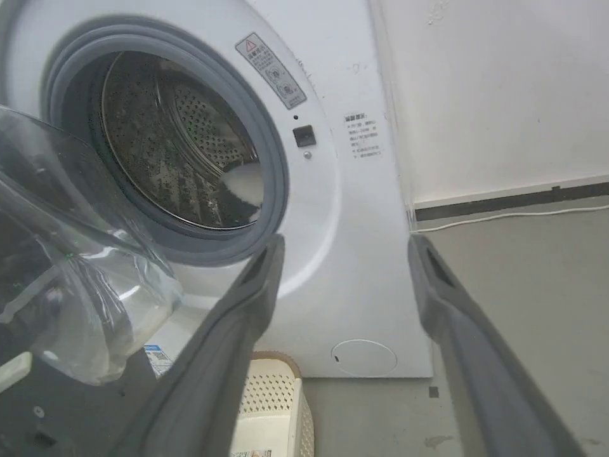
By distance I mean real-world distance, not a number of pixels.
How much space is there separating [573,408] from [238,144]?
2.829ft

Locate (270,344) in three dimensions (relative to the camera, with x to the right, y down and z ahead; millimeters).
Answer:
(-61, 209, 570)

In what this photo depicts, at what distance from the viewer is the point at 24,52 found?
0.379 metres

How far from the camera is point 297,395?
43.5 cm

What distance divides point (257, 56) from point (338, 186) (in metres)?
0.159

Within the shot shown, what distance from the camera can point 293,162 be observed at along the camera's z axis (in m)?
0.374

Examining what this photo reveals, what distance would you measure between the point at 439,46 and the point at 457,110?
0.157 m

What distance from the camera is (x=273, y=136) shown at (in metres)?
0.362

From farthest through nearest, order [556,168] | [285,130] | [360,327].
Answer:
1. [556,168]
2. [360,327]
3. [285,130]

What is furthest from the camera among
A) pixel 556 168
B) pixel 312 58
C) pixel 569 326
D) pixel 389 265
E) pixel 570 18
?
pixel 556 168

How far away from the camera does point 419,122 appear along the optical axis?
794mm

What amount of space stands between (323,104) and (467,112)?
2.019 feet

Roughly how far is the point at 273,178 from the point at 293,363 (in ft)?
0.975

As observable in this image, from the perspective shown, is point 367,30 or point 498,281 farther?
point 498,281

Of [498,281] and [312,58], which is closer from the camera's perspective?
[312,58]

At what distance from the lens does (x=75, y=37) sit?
0.358 meters

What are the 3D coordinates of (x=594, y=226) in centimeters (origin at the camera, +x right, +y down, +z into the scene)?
(72.4, -0.5, 69.3)

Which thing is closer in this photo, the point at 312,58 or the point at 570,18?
the point at 312,58

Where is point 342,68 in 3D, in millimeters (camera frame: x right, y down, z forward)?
(35, -149, 285)

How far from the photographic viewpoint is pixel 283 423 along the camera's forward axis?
0.569m

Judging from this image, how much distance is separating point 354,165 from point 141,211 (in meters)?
0.401

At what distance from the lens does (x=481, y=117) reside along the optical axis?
0.745 metres

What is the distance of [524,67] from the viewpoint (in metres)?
0.659
